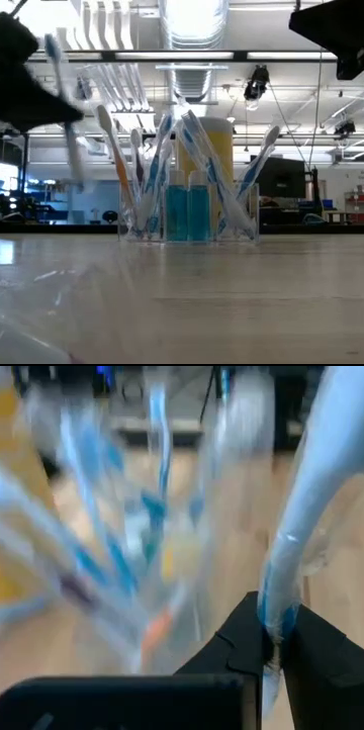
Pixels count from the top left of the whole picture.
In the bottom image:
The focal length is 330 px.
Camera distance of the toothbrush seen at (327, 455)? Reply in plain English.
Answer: Maybe 6.2 cm.
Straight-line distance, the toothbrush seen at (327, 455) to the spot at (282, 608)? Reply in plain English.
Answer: 3.8 cm
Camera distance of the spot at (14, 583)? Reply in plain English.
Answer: Roughly 30.9 cm.
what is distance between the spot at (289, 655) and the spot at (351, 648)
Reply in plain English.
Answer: 1.9 cm
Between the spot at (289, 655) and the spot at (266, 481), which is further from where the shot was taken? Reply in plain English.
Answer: The spot at (266, 481) is deeper.
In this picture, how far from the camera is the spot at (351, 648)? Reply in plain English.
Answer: About 6.3 cm.
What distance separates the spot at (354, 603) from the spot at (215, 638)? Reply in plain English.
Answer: 26.7 cm or so.
